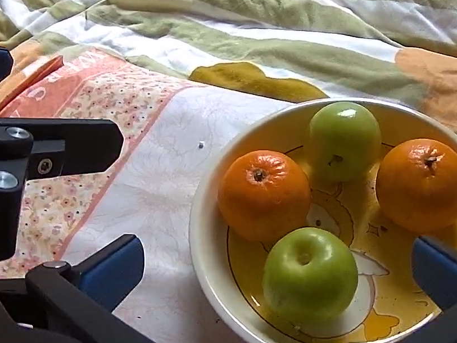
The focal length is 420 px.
Judging by the image, how wide do you think the green apple at 310,276 is? No need to be exact.
Answer:
~5 cm
